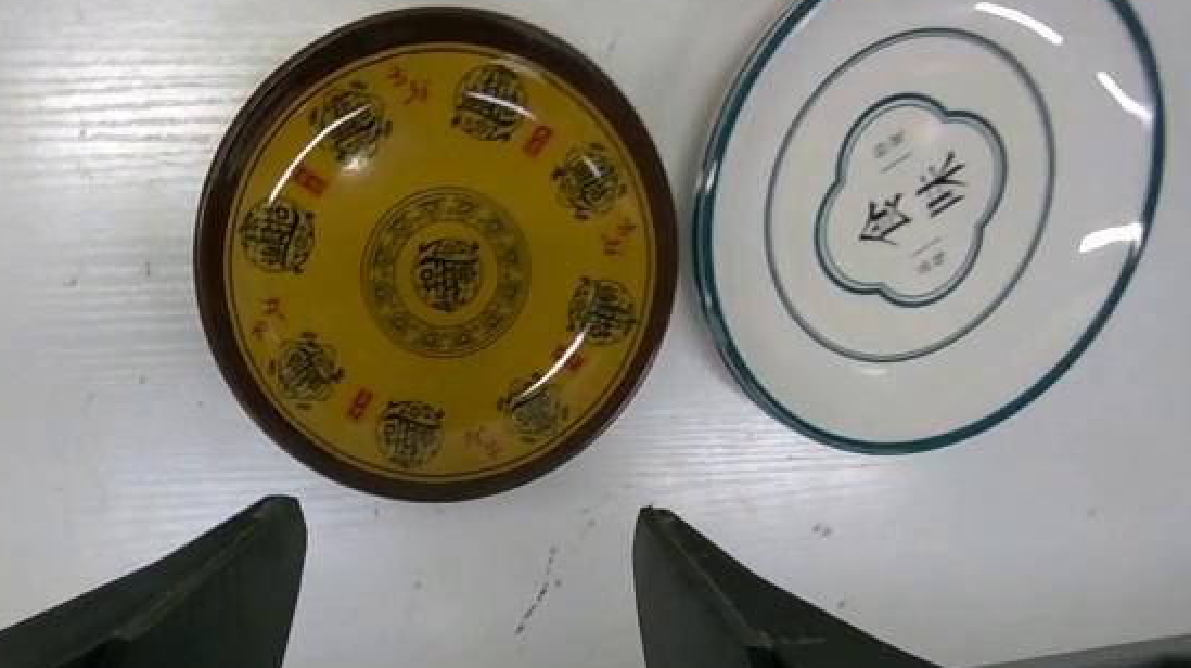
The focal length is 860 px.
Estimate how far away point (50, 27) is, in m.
0.243
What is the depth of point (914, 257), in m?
0.314
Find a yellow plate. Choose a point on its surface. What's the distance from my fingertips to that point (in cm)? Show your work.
Where the fingertips would meet: pixel (461, 522), depth ≈ 14.9 cm
Yellow plate: pixel (437, 257), depth ≈ 27.2 cm
Ahead = object depth - fingertip depth = 27.2 - 14.9 = 12.3 cm
Right of the fingertips ≈ -1.3 cm
Down from the fingertips ≈ -7.1 cm
Total distance = sqrt(ahead^2 + right^2 + down^2) = sqrt(12.3^2 + (-1.3)^2 + (-7.1)^2) = 14.3 cm
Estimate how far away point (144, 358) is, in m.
0.279
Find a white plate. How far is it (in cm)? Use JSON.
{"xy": [933, 168], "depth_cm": 30.4}
